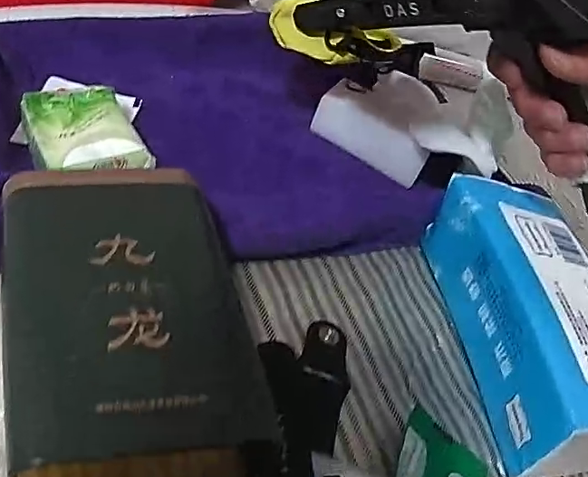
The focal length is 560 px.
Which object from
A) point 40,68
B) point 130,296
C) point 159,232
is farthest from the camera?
point 40,68

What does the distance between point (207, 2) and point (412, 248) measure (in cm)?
30.5

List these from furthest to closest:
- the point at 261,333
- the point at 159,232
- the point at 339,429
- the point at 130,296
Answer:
the point at 261,333 → the point at 339,429 → the point at 159,232 → the point at 130,296

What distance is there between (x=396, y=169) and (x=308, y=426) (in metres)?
0.202

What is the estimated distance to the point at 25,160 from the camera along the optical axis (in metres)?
0.259

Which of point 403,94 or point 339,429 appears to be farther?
point 403,94

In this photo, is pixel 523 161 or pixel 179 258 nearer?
pixel 179 258

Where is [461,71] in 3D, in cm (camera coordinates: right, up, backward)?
(18.3, 17.7, -55.0)

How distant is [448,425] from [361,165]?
18.6 cm

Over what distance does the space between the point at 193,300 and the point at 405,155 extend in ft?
0.764

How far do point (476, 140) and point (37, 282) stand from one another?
0.275 m

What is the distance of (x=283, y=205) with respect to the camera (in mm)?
267

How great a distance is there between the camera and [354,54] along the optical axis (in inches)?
13.05

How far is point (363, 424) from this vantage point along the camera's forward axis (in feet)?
0.778

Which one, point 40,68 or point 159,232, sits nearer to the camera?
point 159,232

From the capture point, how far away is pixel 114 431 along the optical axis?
0.432 feet

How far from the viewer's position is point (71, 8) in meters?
0.365

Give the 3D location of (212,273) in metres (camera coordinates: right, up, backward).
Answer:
(-0.027, -0.012, -0.184)

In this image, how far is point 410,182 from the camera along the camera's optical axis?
0.372 m

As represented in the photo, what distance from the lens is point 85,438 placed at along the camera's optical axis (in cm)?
12.8

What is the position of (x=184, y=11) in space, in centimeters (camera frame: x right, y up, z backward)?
(-7.4, 17.8, -40.3)

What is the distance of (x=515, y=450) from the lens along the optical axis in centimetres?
23.7

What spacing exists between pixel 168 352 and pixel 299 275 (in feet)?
0.462
